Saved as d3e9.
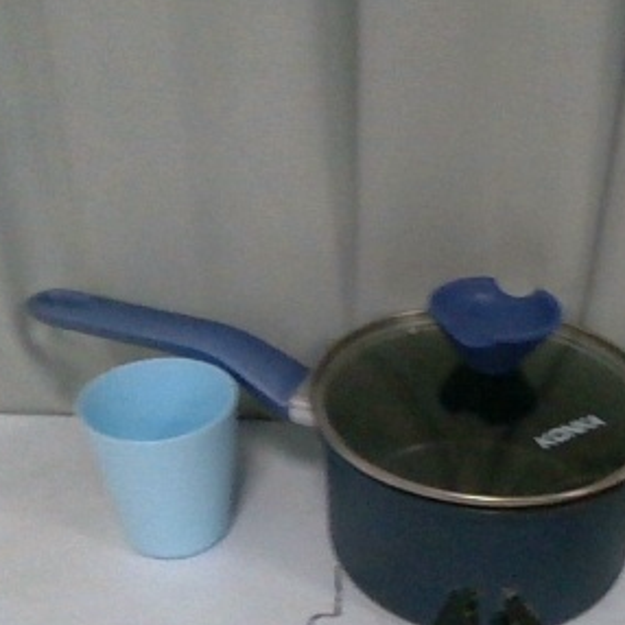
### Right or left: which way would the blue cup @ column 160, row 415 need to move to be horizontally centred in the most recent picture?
right

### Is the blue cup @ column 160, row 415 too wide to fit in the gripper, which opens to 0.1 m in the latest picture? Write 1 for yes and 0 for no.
0

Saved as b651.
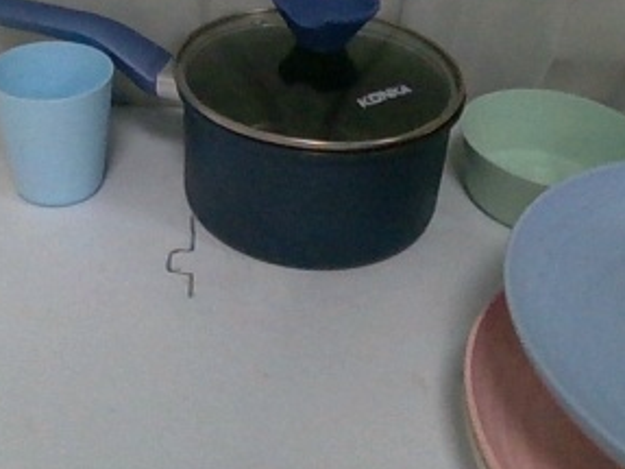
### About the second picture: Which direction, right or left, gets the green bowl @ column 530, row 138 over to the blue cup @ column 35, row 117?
left

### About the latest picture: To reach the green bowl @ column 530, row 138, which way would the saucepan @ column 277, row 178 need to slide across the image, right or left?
right

